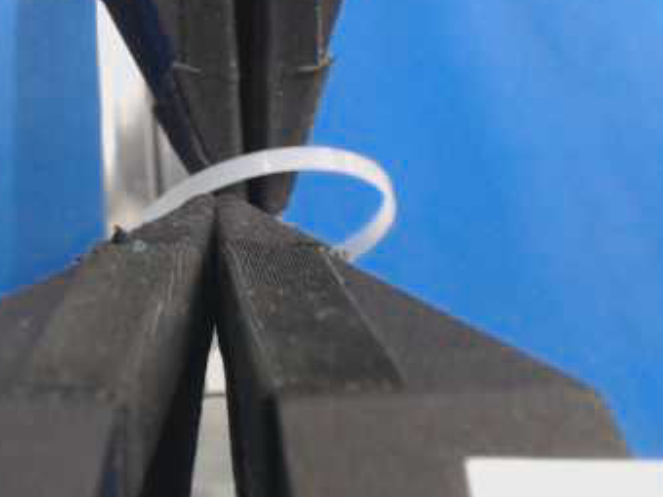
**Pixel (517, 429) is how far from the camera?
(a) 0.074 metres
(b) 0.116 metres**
a

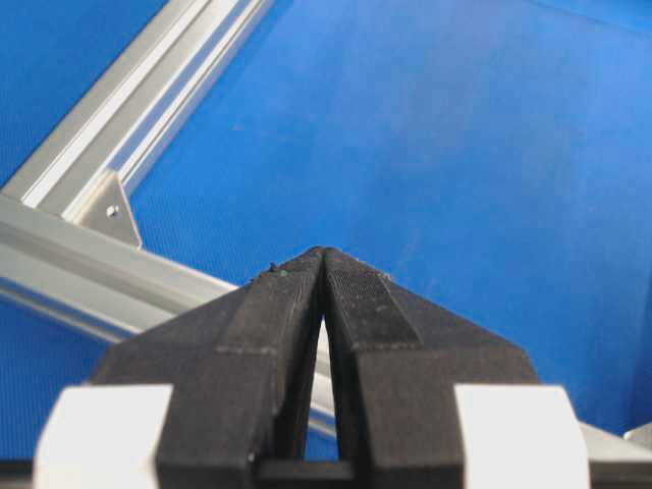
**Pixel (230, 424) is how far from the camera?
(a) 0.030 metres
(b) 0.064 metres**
b

